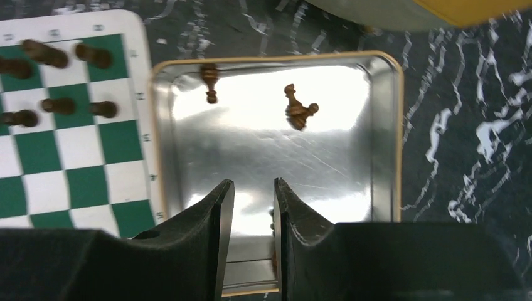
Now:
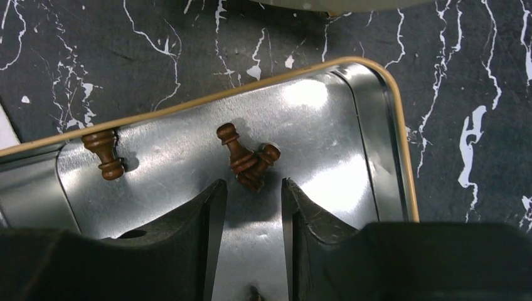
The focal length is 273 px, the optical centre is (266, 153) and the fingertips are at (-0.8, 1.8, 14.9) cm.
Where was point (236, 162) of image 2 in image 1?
[291, 108]
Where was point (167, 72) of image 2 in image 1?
[259, 44]
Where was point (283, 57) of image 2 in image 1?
[332, 50]
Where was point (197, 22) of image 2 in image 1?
[283, 17]
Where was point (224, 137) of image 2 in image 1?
[287, 91]
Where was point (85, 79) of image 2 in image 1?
[205, 36]
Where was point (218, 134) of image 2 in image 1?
[284, 89]
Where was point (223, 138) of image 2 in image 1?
[286, 91]
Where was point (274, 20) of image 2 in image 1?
[331, 27]
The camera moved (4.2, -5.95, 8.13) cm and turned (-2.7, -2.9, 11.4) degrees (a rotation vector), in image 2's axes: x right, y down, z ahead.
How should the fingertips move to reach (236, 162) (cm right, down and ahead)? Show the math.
Match in image 1: (291, 108)
Lens distortion: small
Corrected for the turn = (291, 108) rotated by (2.7, 2.9, -11.4) degrees = (294, 89)
Shift in y = 89 − 162 = -73 px
Pixels from centre = 89 − 153 = -64 px
Depth = (focal length × move down − pixels from centre × move ahead) / shift = (273 × (-5.95) − (-64) × 8.13) / (-73) = (-1624.35 − (-520.32)) / (-73) = -1104.03 / (-73) = 15.1 cm
Right of the camera = (x − centre x) × depth / focal length = (236 − 266) × 15.1 / 273 = -1.7 cm
Down from the camera = (y − centre y) × depth / focal length = (162 − 153) × 15.1 / 273 = 0.5 cm
Offset = (right, down, depth) − fingertips = (-1.7, 0.5, 15.1) − (-0.8, 1.8, 14.9) = (-0.9, -1.3, 0.2) cm
Would closing now pinch that exact spot? maybe
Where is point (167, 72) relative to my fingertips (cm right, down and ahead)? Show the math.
Match in image 1: (259, 44)
Lens distortion: small
Corrected for the turn = (259, 44) rotated by (2.7, 2.9, -11.4) degrees = (250, 31)
Shift in x = 250 − 167 = 83 px
Pixels from centre = 250 − 266 = -16 px
Depth = (focal length × move right − pixels from centre × move ahead) / shift = (273 × 4.2 − (-16) × 8.13) / 83 = (1146.6 − (-130.08)) / 83 = 1276.68 / 83 = 15.4 cm
Right of the camera = (x − centre x) × depth / focal length = (167 − 266) × 15.4 / 273 = -5.6 cm
Down from the camera = (y − centre y) × depth / focal length = (72 − 153) × 15.4 / 273 = -4.6 cm
Offset = (right, down, depth) − fingertips = (-5.6, -4.6, 15.4) − (-0.8, 1.8, 14.9) = (-4.8, -6.4, 0.5) cm
Would closing now pinch that exact spot? no
